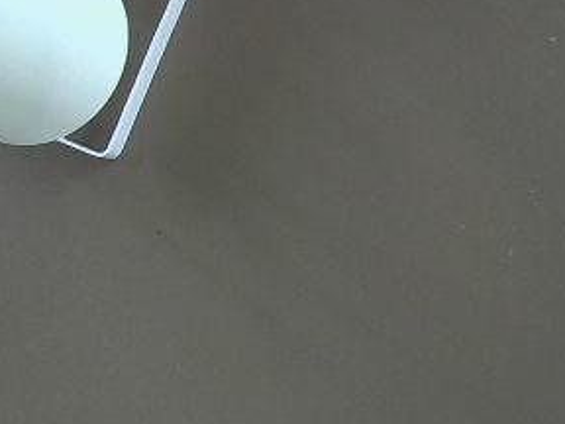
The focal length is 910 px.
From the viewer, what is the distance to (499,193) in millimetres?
391

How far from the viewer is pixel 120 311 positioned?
42.0 cm

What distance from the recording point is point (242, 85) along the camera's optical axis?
16.25 inches

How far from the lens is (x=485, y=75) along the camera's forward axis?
0.393m

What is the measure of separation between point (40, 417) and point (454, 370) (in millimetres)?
184

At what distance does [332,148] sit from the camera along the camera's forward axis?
40.5cm

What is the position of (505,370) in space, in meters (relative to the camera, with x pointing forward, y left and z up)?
(0.389, -0.095, -0.068)

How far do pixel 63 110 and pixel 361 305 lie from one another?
0.155 meters

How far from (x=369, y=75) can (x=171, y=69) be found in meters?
0.091

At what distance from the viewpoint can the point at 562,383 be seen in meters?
0.384

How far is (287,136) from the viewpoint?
40.8 centimetres

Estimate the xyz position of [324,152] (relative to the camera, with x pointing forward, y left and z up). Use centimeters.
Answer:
(40.5, -1.9, 2.7)

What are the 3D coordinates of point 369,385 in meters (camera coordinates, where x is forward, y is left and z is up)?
(0.399, -0.038, -0.075)

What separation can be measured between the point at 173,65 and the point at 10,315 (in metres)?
0.134

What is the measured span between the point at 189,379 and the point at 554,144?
190mm

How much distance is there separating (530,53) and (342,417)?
0.178 metres

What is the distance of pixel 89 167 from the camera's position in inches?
16.70

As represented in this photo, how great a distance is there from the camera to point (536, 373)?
386 millimetres

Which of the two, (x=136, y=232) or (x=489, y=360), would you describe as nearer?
(x=489, y=360)
